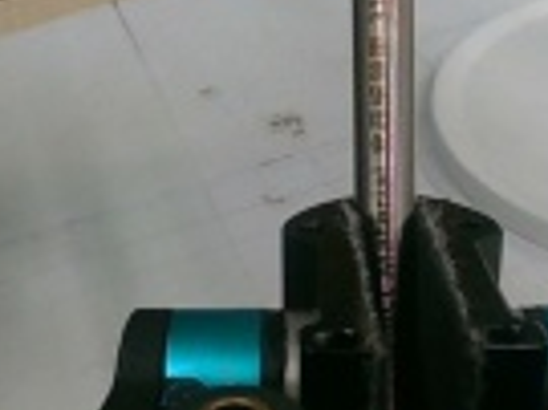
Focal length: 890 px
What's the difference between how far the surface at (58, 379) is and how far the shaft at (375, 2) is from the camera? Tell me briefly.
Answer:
By about 7.8 in.
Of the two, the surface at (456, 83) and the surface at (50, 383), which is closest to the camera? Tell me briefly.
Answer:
The surface at (50, 383) is nearer.
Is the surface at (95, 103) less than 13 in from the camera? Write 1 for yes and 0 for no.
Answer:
0
